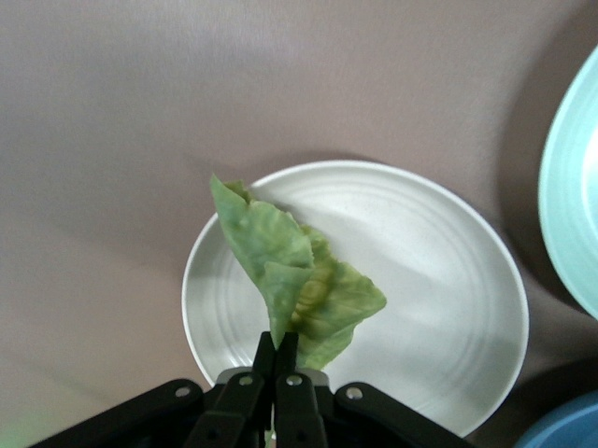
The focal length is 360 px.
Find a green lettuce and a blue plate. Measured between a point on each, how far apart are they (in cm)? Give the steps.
Green lettuce: pixel (316, 296), depth ≈ 17.0 cm
Blue plate: pixel (567, 198), depth ≈ 17.1 cm
Gap across the image ≈ 12.8 cm
Depth gap = 17.1 − 17.0 = 0.1 cm
Distance = √(gap across the image² + depth gap²) = √(12.8² + 0.1²) = 12.8 cm
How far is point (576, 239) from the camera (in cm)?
17.5
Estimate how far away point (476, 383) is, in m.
0.210
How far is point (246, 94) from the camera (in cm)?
20.4
